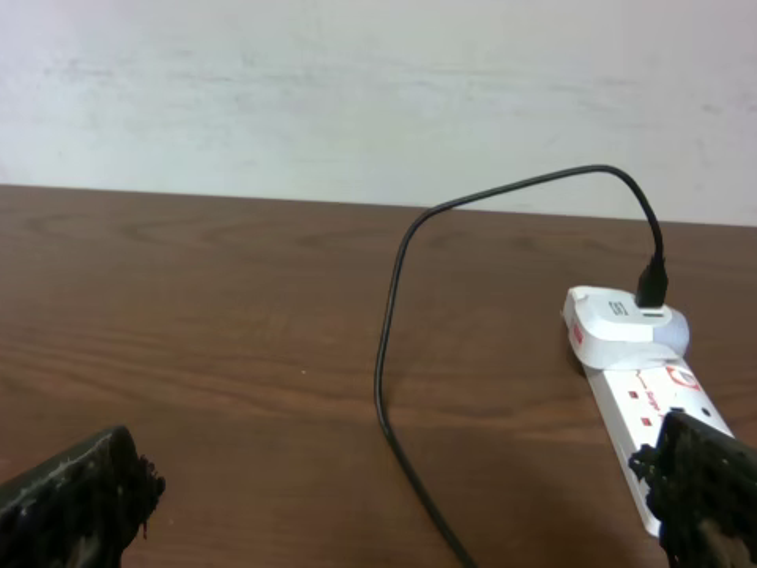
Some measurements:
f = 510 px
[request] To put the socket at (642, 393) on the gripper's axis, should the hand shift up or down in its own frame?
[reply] Shift down.
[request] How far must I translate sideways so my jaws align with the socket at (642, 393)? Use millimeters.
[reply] Best guess: 157 mm right.
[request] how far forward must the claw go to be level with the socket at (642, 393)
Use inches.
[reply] 7.3 in or so.
